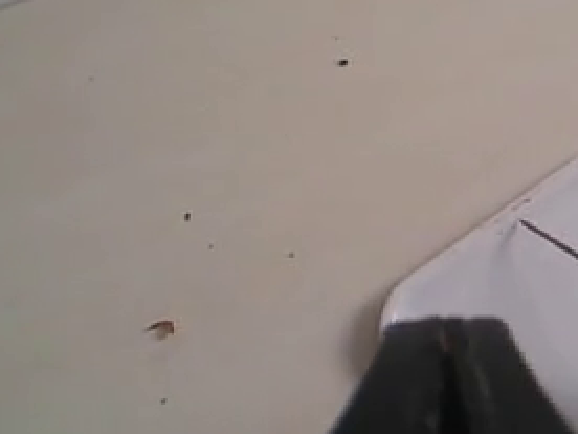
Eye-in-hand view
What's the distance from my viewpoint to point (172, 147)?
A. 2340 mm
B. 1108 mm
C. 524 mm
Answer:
C
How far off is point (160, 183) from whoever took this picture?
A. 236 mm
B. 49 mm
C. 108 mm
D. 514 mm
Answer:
D
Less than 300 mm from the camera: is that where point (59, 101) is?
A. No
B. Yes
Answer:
A
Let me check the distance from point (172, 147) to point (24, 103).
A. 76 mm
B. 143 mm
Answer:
A
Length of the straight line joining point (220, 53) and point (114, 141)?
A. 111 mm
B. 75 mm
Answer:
B
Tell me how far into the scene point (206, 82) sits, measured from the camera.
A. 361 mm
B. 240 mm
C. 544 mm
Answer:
C
